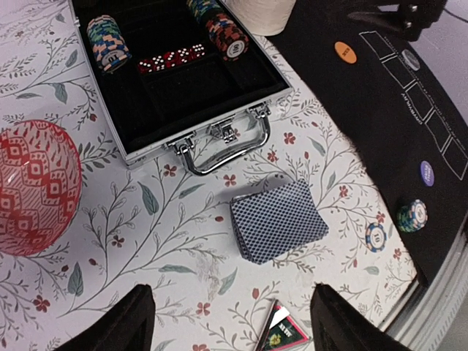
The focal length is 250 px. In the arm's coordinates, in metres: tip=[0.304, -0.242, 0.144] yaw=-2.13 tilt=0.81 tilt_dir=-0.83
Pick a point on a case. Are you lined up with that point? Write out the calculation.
Case: pixel (159, 112)
Going straight down, the gripper lands at: (193, 272)
Error right in the picture ≈ -0.044 m
Error up in the picture ≈ 0.153 m
Picture right, in the arm's axes = (cos(yaw), sin(yaw)) = (cos(-2.13), sin(-2.13)) = (-0.531, -0.848)
Picture up, in the arm's axes = (-sin(yaw), cos(yaw)) = (0.848, -0.531)
Move = error right × picture right + error up × picture up = -0.044 × (-0.531, -0.848) + 0.153 × (0.848, -0.531) = (0.153, -0.044) m
Goal = tip + move = (0.304, -0.242) + (0.153, -0.044) = (0.457, -0.286) m
Distance to move = √(0.153² + (-0.044)²) = 0.159 m
Lined up (within 0.02 m)? 0.159 ≥ 0.02, so no
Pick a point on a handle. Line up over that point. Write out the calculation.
Handle: pixel (228, 155)
Going straight down, the gripper lands at: (193, 272)
Error right in the picture ≈ 0.031 m
Error up in the picture ≈ 0.118 m
Picture right, in the arm's axes = (cos(yaw), sin(yaw)) = (cos(-2.13), sin(-2.13)) = (-0.531, -0.848)
Picture up, in the arm's axes = (-sin(yaw), cos(yaw)) = (0.848, -0.531)
Move = error right × picture right + error up × picture up = 0.031 × (-0.531, -0.848) + 0.118 × (0.848, -0.531) = (0.084, -0.089) m
Goal = tip + move = (0.304, -0.242) + (0.084, -0.089) = (0.388, -0.331) m
Distance to move = √(0.084² + (-0.089)²) = 0.122 m
Already lined up (within 0.02 m)? 0.122 ≥ 0.02, so no
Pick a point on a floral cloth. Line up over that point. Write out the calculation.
Floral cloth: pixel (151, 224)
Going straight down, the gripper lands at: (193, 272)
Error right in the picture ≈ -0.041 m
Error up in the picture ≈ 0.044 m
Picture right, in the arm's axes = (cos(yaw), sin(yaw)) = (cos(-2.13), sin(-2.13)) = (-0.531, -0.848)
Picture up, in the arm's axes = (-sin(yaw), cos(yaw)) = (0.848, -0.531)
Move = error right × picture right + error up × picture up = -0.041 × (-0.531, -0.848) + 0.044 × (0.848, -0.531) = (0.059, 0.011) m
Goal = tip + move = (0.304, -0.242) + (0.059, 0.011) = (0.363, -0.231) m
Distance to move = √(0.059² + 0.011²) = 0.060 m
Already lined up (within 0.02 m)? 0.060 ≥ 0.02, so no
